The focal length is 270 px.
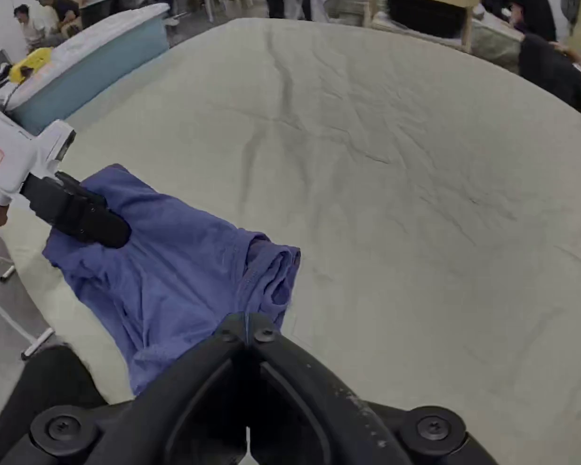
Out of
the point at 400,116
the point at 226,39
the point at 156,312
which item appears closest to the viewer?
the point at 156,312

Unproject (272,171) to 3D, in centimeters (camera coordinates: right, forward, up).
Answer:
(-2.4, 36.1, 8.3)

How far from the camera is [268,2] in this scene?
1651 millimetres

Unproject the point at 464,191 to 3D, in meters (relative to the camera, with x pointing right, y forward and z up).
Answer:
(0.252, 0.333, 0.050)

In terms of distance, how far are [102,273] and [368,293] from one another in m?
0.273

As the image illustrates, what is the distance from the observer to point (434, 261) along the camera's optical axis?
281mm

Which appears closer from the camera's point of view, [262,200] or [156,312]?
[156,312]

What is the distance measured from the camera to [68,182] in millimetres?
212

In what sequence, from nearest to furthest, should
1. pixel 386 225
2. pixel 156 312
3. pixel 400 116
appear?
pixel 156 312
pixel 386 225
pixel 400 116

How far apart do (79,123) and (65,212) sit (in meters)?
0.482

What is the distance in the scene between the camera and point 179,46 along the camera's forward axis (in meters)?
0.703

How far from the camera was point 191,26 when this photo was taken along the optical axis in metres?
2.631

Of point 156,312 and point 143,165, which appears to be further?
point 143,165

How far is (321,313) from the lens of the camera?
0.257 m

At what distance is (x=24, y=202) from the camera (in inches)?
6.51

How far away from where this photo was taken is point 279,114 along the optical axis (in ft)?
1.429

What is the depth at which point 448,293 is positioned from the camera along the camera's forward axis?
260mm

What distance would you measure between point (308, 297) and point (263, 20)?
1089mm

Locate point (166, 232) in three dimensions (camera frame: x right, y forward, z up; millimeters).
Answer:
(-123, 247, -2)

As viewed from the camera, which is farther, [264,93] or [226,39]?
[226,39]

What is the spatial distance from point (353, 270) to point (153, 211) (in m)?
0.218

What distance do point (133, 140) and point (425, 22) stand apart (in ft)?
4.183

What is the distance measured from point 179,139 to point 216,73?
10.35 inches
